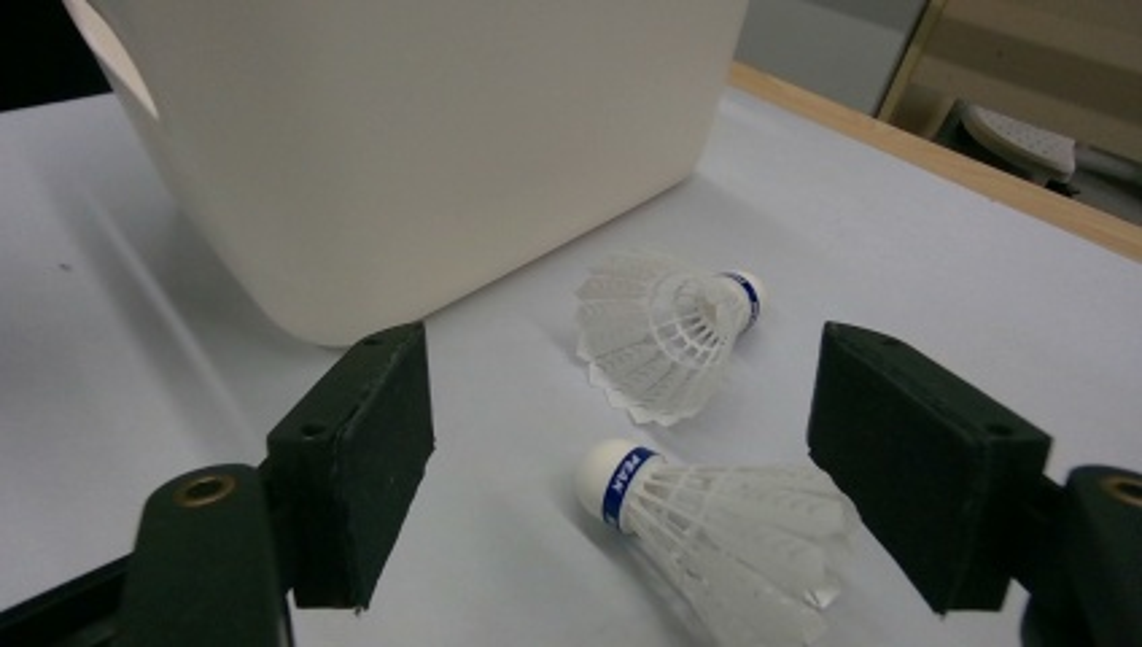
A gripper closing on the white shuttlecock at (653, 327) needs an opening of about 2.4 inches.
Looking through the camera, the white shuttlecock at (653, 327) is about 9.0 inches away.
